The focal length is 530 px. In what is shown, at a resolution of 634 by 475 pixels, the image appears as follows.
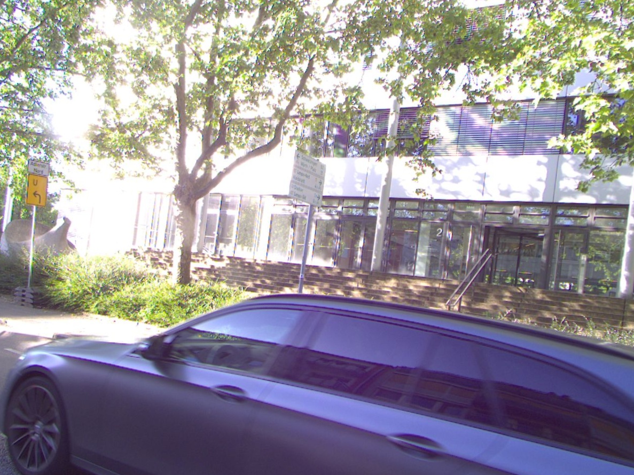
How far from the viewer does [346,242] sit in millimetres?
33065

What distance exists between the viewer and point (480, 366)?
7.71 ft

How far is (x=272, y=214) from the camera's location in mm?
25872

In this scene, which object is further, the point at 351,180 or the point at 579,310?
the point at 351,180

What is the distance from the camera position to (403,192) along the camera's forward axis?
2251 centimetres

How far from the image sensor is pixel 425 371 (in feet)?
10.6

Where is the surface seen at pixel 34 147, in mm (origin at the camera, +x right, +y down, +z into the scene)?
(-10133, -3112, 18795)

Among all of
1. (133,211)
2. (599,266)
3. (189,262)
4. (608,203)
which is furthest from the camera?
(599,266)

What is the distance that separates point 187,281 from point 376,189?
13.0 metres

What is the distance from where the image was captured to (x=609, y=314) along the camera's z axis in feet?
45.6

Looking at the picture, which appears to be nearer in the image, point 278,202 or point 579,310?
point 579,310

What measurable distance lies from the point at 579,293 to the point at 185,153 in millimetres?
13481

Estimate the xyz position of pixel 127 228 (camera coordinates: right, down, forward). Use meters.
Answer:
(-11.24, -0.52, 30.89)

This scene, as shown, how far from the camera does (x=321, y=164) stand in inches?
370

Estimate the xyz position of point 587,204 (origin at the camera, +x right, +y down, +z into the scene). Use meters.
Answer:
(9.58, -1.08, 19.31)

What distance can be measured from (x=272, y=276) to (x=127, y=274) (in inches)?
260

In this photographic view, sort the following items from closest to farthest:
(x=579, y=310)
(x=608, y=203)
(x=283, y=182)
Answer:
(x=579, y=310) < (x=608, y=203) < (x=283, y=182)

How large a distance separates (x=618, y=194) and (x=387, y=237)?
27.9ft

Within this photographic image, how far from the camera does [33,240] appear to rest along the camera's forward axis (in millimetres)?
16537

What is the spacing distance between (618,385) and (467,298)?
14165mm

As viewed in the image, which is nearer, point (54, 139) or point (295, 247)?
point (54, 139)

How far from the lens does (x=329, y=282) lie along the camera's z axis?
17949mm

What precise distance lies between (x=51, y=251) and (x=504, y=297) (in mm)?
13550
